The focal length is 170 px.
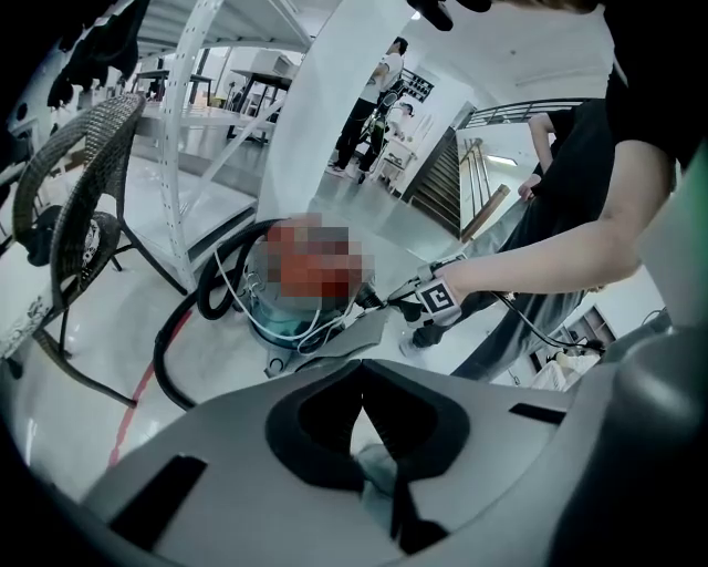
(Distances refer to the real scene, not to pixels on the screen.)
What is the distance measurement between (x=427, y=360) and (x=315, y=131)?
1244mm

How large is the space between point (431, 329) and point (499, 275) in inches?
23.69

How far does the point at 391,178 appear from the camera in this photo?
2.47 metres

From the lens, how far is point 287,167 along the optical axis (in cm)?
60.6

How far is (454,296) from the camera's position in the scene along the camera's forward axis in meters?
0.24

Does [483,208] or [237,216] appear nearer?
[237,216]

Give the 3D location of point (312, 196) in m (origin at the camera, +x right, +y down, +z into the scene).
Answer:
(-0.249, -0.480, 0.869)

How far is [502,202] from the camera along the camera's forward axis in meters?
2.14

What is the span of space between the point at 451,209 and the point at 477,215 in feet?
1.76

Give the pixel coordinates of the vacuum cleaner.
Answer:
(277,315)

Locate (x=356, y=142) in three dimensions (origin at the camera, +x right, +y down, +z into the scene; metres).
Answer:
(0.000, -1.455, 1.454)

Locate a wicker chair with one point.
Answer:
(93, 173)

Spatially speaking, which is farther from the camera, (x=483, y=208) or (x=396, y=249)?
(x=483, y=208)

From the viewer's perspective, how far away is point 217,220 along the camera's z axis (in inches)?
23.35

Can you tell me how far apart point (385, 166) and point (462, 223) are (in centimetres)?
182.7

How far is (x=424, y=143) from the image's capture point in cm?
200.7

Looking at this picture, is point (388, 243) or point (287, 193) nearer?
point (287, 193)

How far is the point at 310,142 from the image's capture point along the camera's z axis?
54.4cm

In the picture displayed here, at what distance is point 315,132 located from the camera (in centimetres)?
52.0
